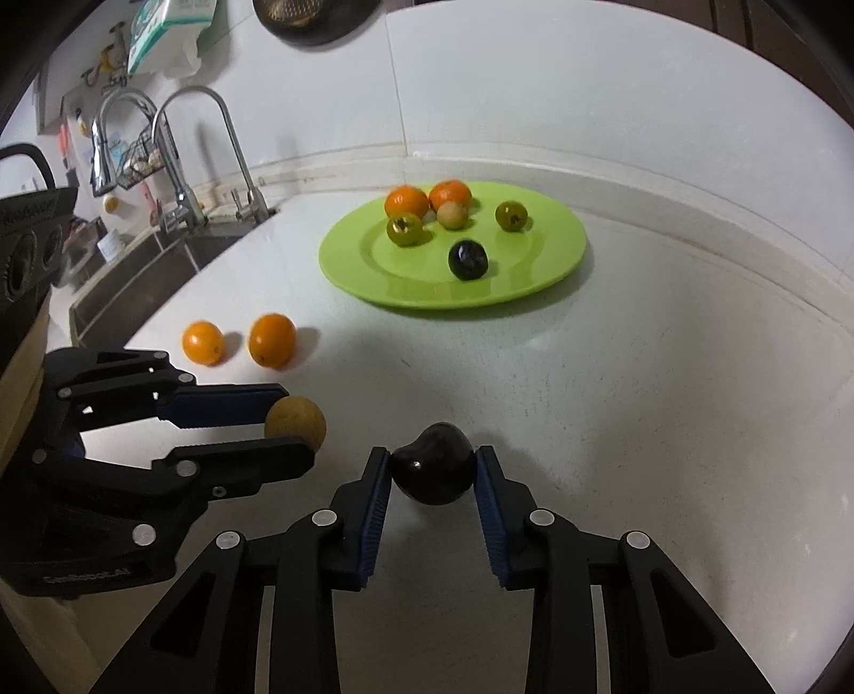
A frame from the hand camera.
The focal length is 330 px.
Q: To keep the pale round fruit seen at <292, 415> in view, which half of the photo should you cover, the right or left?
A: right
Q: If you extend the line from the dark fruit seen at <434, 471> through the pale round fruit seen at <292, 415> beyond the pale round fruit seen at <292, 415>, does it keep heading left or right horizontally?
A: left
